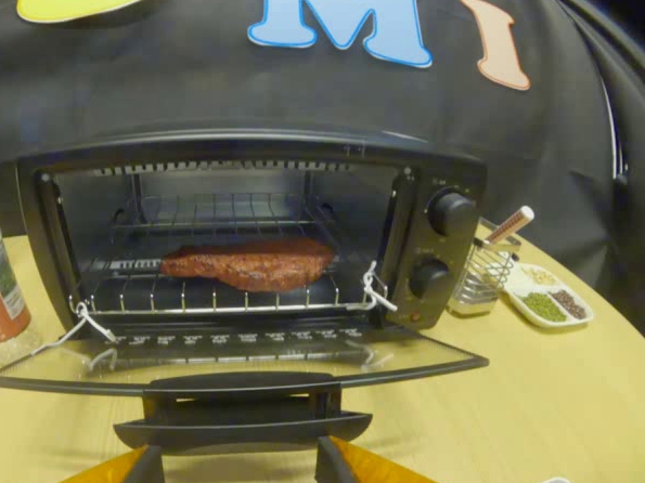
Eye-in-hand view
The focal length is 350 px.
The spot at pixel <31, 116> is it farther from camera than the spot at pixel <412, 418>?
Yes.

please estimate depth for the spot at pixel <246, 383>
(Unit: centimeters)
13.0 centimetres.

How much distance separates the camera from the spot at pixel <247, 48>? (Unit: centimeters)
49.5 centimetres.

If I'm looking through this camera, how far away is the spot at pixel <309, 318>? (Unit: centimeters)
31.4 centimetres.

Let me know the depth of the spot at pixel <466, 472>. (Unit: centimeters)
19.3 centimetres.

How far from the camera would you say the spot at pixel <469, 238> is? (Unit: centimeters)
29.7 centimetres.

